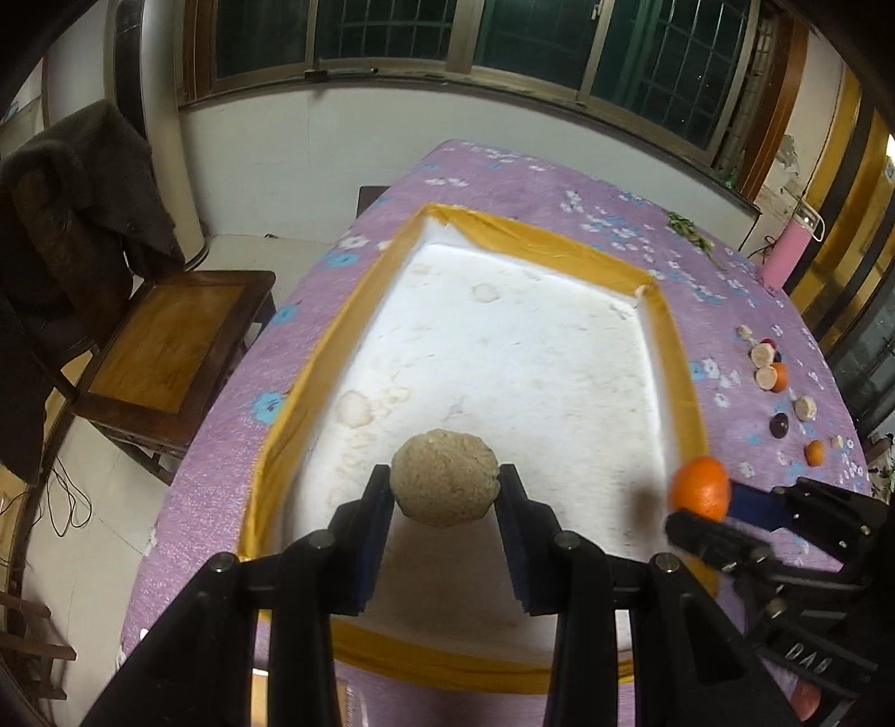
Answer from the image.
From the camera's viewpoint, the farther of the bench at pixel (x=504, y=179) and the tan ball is the bench.
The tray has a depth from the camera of 15.5cm.
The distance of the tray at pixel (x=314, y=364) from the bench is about 43.0cm.
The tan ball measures 3.3cm across.
